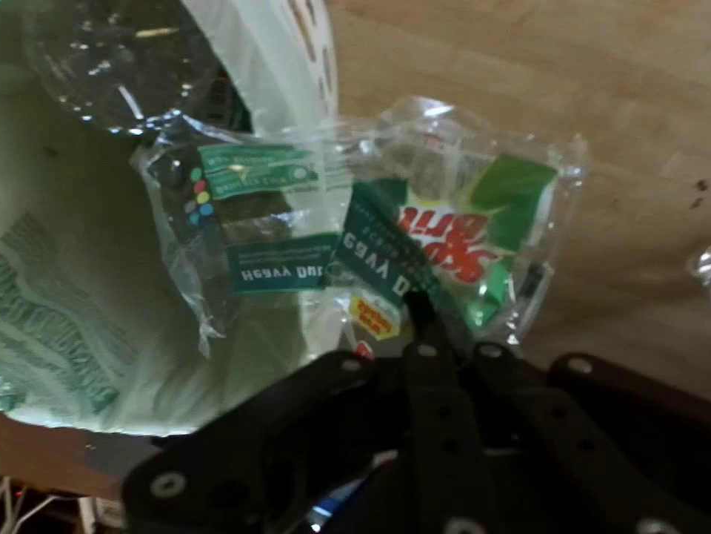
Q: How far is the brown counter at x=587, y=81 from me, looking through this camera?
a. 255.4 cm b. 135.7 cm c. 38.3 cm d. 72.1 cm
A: c
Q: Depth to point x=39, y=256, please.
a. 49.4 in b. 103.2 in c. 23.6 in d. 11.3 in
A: d
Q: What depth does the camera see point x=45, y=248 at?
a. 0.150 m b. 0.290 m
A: b
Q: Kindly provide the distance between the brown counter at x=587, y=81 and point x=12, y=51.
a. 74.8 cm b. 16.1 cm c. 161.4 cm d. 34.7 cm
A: d
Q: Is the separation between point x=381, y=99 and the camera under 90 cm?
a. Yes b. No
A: a
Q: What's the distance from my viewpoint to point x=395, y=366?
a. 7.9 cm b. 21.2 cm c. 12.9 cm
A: c
